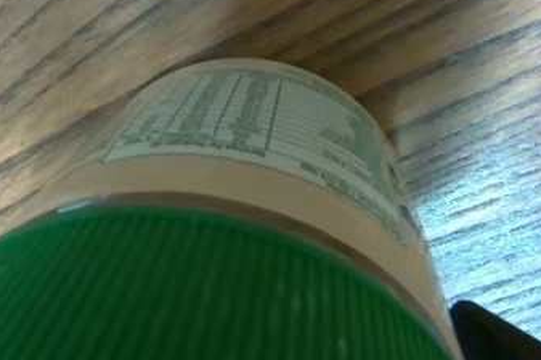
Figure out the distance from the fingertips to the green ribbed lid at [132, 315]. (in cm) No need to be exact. The fingertips are 5 cm from the green ribbed lid at [132, 315].
